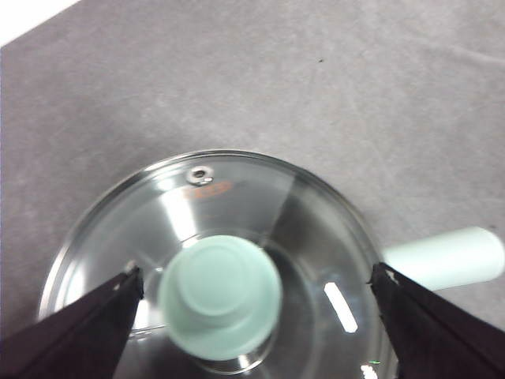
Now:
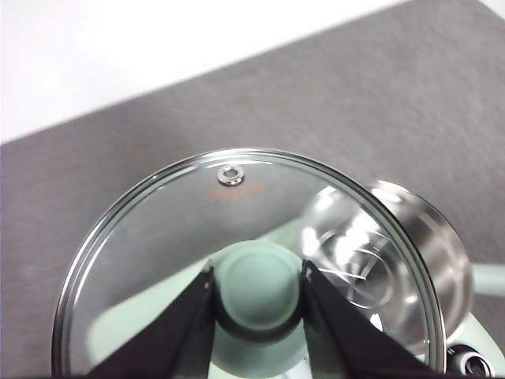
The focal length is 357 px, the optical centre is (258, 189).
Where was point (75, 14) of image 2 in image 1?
out of view
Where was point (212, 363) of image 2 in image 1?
moved
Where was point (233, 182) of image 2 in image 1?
moved
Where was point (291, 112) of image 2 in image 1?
[123, 76]
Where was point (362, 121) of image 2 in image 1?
[225, 62]
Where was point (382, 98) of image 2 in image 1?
[246, 24]
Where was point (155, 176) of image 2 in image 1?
moved
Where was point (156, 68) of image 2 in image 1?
out of view
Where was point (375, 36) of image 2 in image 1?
out of view
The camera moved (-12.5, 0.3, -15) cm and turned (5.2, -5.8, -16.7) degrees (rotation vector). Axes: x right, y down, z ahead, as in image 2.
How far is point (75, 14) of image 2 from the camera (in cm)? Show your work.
In image 1: out of view, so can't triangulate
Depth ≈ 42.2 cm
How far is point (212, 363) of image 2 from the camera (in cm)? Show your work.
In image 1: it moved, so can't triangulate
Depth ≈ 12.0 cm
